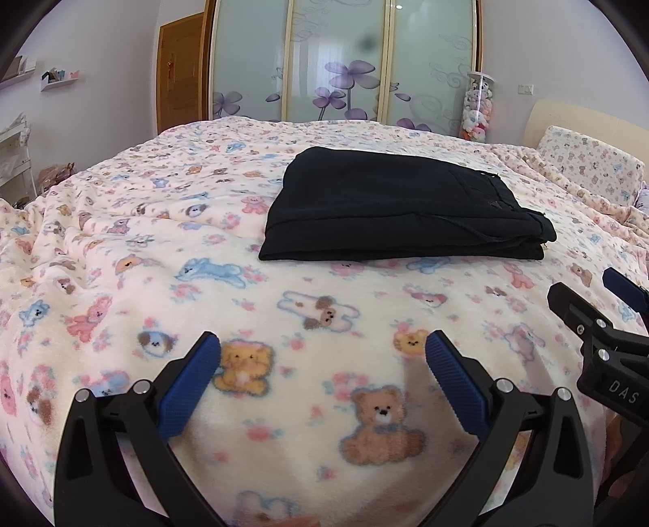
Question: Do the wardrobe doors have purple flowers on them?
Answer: Yes, they do.

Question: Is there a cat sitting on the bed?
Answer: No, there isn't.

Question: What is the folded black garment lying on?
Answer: A patterned blanket on the bed

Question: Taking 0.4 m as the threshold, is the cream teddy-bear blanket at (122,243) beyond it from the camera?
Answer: no

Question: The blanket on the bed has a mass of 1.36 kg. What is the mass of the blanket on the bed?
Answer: The blanket has a mass of 1.36 kg.

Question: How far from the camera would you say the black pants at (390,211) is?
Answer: approx. 0.189 m

